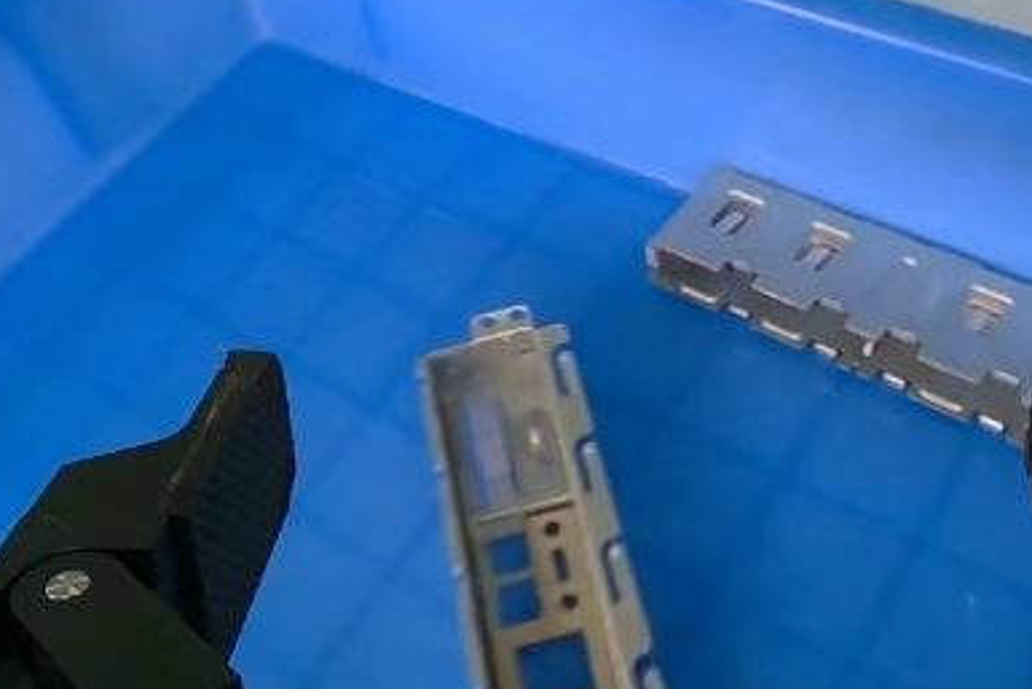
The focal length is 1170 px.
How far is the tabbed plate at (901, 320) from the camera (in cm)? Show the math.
Actual size ≈ 3.6 cm
Edges: (872, 379), (926, 241)
Apparent size = √((926 − 872)² + (379 − 241)²) = 148 px
Depth = focal length × actual size ÷ apparent size = 1170 × 3.6 ÷ 148 = 28.5 cm
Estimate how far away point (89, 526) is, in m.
0.114
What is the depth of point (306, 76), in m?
0.377
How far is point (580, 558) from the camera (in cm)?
24.9
